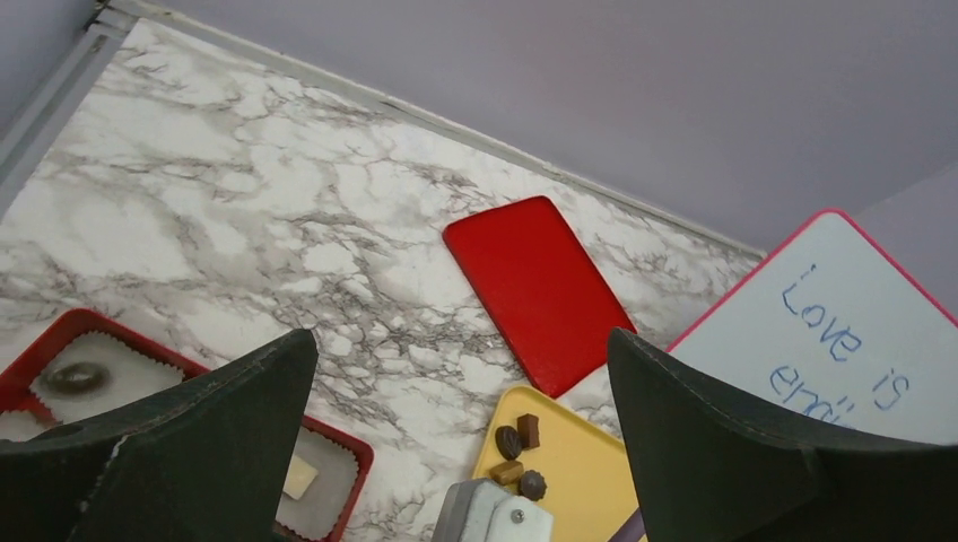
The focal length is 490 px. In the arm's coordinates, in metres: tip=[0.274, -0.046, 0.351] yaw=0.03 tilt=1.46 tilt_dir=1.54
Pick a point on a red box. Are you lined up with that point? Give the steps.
Red box: at (78, 321)
Where the gripper would land if lowered straight down: (283, 496)
Gap right in the picture ≈ -0.171 m
Gap up in the picture ≈ 0.103 m
Picture right, in the arm's axes = (cos(yaw), sin(yaw)) = (cos(0.03), sin(0.03)) = (1.000, 0.030)
Picture up, in the arm's axes = (-sin(yaw), cos(yaw)) = (-0.030, 1.000)
Move = gap right × picture right + gap up × picture up = -0.171 × (1.000, 0.030) + 0.103 × (-0.030, 1.000) = (-0.174, 0.098) m
Target = tip + move = (0.274, -0.046) + (-0.174, 0.098) = (0.100, 0.052) m
Distance to move = √((-0.174)² + 0.098²) = 0.200 m
Lined up (within 0.02 m)? 0.200 ≥ 0.02, so no
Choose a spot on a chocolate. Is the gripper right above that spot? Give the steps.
Chocolate: at (507, 435)
Where the gripper would land if lowered straight down: (283, 496)
Gap right in the picture ≈ 0.206 m
Gap up in the picture ≈ 0.069 m
Picture right, in the arm's axes = (cos(yaw), sin(yaw)) = (cos(0.03), sin(0.03)) = (1.000, 0.030)
Picture up, in the arm's axes = (-sin(yaw), cos(yaw)) = (-0.030, 1.000)
Move = gap right × picture right + gap up × picture up = 0.206 × (1.000, 0.030) + 0.069 × (-0.030, 1.000) = (0.204, 0.075) m
Target = tip + move = (0.274, -0.046) + (0.204, 0.075) = (0.478, 0.029) m
Distance to move = √(0.204² + 0.075²) = 0.217 m
Lined up (within 0.02 m)? 0.217 ≥ 0.02, so no
